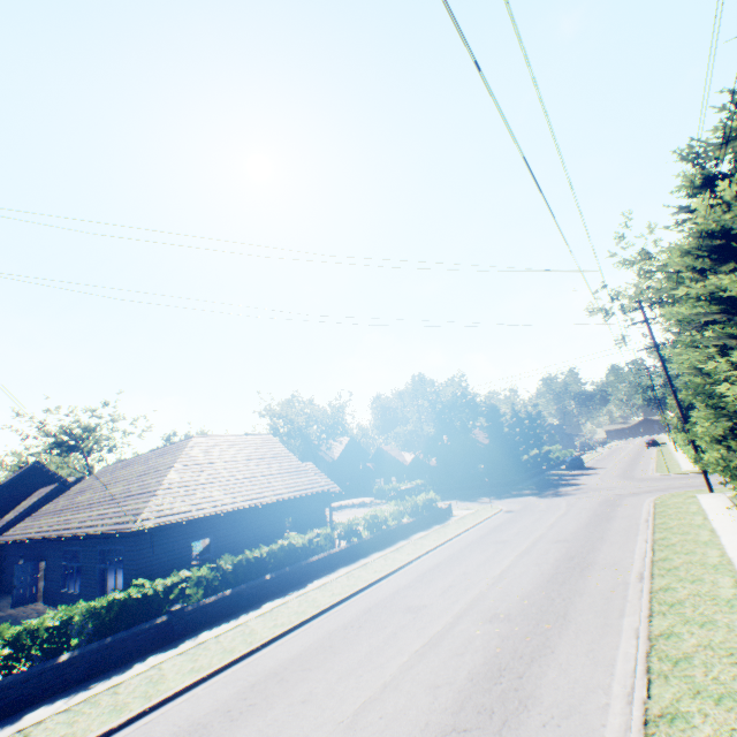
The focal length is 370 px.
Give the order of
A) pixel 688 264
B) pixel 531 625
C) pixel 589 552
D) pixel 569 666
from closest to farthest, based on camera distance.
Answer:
pixel 569 666 → pixel 531 625 → pixel 589 552 → pixel 688 264

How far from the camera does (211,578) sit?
13.6 meters

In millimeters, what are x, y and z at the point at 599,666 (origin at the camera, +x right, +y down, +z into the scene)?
(4442, 5727, 7090)

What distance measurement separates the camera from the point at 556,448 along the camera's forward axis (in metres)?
68.4

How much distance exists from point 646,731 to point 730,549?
979cm

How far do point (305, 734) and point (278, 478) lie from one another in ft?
50.6

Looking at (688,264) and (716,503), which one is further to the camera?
(716,503)

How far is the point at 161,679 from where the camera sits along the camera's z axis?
9125 mm

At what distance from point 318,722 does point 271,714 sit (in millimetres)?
1126

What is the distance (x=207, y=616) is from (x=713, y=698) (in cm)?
1330

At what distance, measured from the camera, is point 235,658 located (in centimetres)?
969

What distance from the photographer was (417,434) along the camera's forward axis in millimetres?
49156

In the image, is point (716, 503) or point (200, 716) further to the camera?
point (716, 503)

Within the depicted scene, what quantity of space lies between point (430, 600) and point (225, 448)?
1519 centimetres

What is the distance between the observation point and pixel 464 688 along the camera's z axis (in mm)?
7062

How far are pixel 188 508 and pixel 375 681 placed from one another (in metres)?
11.7

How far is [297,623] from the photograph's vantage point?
11359 mm

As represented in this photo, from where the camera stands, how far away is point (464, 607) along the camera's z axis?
10750 millimetres

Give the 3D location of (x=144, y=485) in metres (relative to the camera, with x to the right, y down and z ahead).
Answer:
(-11.32, 5.91, 18.62)

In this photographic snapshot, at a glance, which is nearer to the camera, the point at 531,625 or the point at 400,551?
the point at 531,625

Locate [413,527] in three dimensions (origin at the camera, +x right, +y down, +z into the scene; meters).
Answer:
(2.88, 10.09, 23.31)

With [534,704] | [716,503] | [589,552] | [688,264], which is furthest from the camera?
[716,503]

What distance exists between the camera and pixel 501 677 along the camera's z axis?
720 centimetres
